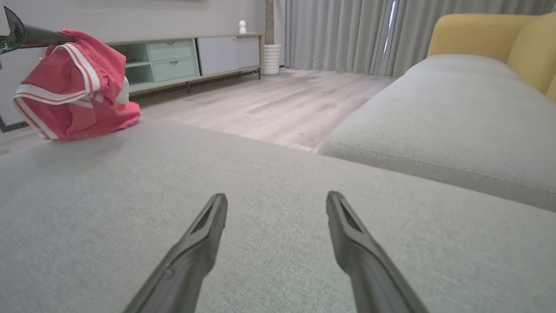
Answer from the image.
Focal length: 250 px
Camera-to-spot at x=446, y=271 range?
A) 16.3 centimetres
B) 8.2 centimetres
Answer:
A
How far does the spot at x=381, y=2 lie from the point of view of this shot?
A) 160.7 centimetres
B) 313.2 centimetres
Answer:
B
Guess how far the spot at x=520, y=91 is from the lens.
A) 83.0 centimetres
B) 38.2 centimetres
Answer:
A
